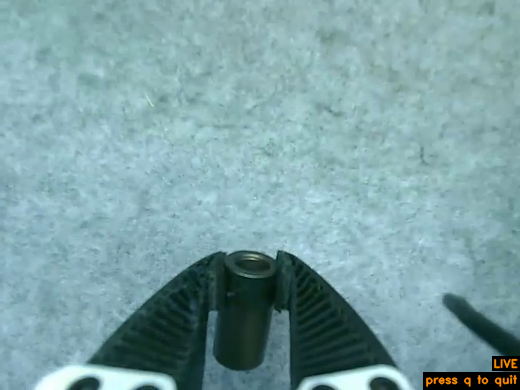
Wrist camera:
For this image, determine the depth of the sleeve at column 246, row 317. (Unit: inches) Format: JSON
{"estimate_in": 4.3}
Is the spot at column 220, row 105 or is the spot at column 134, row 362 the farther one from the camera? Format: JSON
{"estimate": "spot at column 220, row 105"}
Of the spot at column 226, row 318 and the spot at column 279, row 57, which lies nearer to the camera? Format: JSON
{"estimate": "spot at column 226, row 318"}
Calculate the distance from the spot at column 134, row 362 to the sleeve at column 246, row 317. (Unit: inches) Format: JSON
{"estimate_in": 1.6}
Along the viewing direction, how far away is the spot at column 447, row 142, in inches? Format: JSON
{"estimate_in": 5.9}
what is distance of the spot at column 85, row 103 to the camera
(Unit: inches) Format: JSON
{"estimate_in": 6.2}
